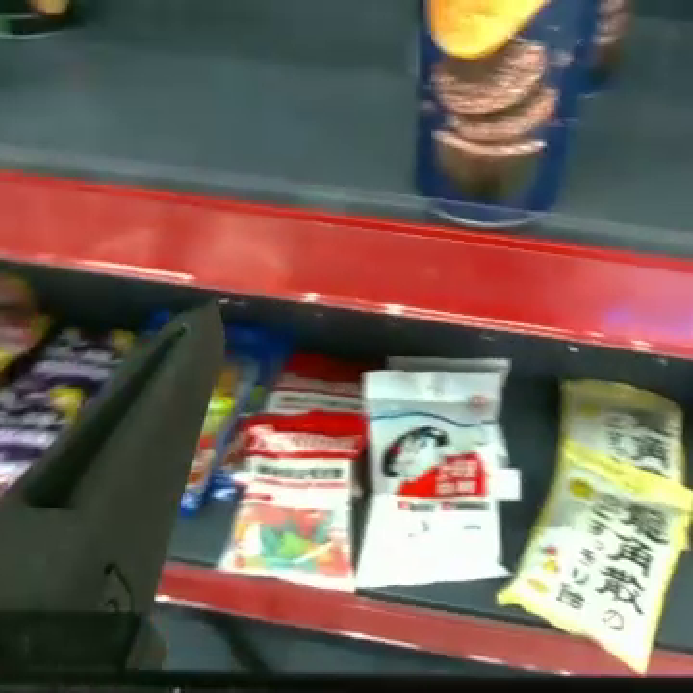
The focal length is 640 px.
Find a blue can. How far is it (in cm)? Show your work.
Pixel: (499, 97)
Edge pixels: (420, 109), (576, 114)
Span in pixels = √((576 - 420)² + (114 - 109)²) = 156 px
Physical span ≈ 5.8 cm
Distance = focal length × physical span / span in pixels = 640 × 5.8 / 156 = 23.8 cm
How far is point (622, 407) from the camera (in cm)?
70.2
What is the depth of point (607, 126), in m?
0.328
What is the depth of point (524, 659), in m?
0.568
